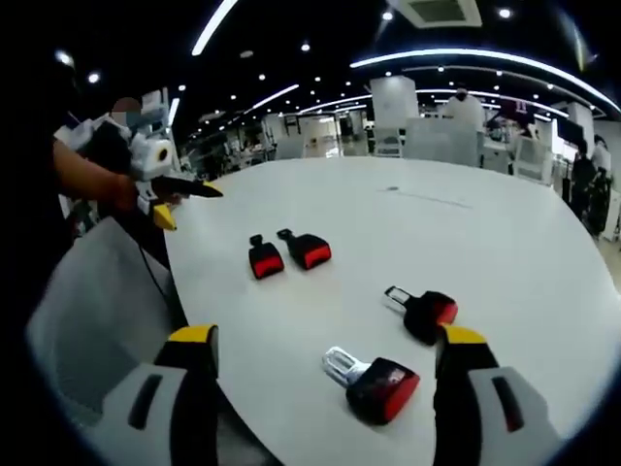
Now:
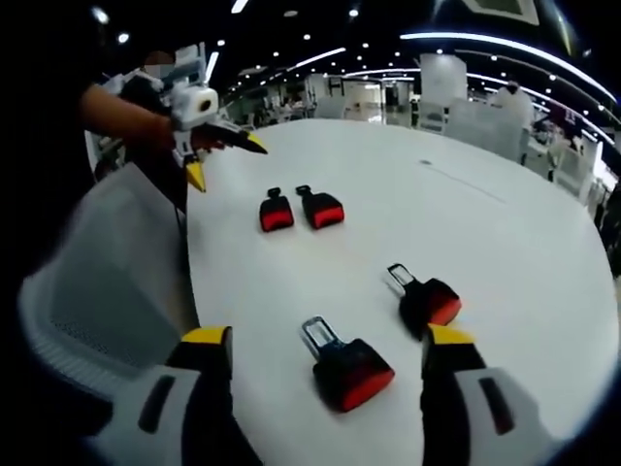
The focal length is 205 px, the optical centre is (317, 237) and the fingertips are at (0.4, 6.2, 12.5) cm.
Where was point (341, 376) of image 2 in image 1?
[374, 393]
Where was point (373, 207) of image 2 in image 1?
[354, 240]
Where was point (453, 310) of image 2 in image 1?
[452, 314]
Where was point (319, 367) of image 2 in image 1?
[349, 392]
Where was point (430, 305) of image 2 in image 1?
[432, 313]
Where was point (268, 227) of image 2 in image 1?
[260, 274]
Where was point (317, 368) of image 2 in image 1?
[348, 393]
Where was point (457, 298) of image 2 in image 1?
[453, 303]
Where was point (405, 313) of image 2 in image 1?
[410, 326]
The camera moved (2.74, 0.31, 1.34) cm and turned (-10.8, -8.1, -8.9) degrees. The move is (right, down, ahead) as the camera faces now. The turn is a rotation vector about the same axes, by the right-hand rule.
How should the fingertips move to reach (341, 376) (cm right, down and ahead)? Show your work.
Same point in image 1: (374, 393)
Lens distortion: too large to triangulate
Depth: about 11.8 cm
Right of the camera: about 1.7 cm
Down from the camera: about 9.6 cm
Offset = (right, down, depth) - fingertips = (1.7, 9.6, 11.8) - (0.4, 6.2, 12.5) = (1.3, 3.4, -0.7) cm
Is that point where the fingertips would close? no
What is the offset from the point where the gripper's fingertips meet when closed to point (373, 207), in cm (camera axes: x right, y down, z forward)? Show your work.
Same point in image 1: (354, 240)
Lens distortion: too large to triangulate
Depth: about 33.9 cm
Right of the camera: about 9.5 cm
Down from the camera: about -5.2 cm
Offset = (right, down, depth) - fingertips = (9.5, -5.2, 33.9) - (0.4, 6.2, 12.5) = (9.1, -11.4, 21.4) cm
Is that point where the fingertips would close? no
